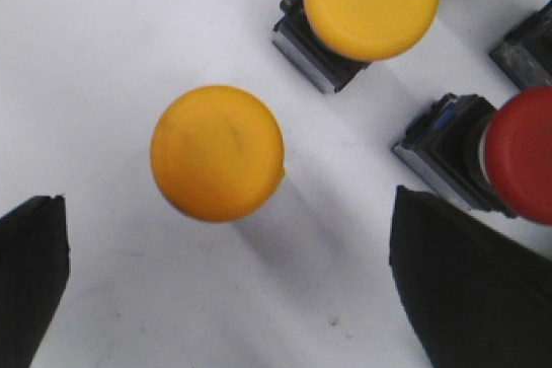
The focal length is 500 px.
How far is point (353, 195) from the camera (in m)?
0.212
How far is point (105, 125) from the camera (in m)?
0.212
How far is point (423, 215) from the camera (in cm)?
9.9
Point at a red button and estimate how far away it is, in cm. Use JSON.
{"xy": [519, 134], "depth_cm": 13.9}
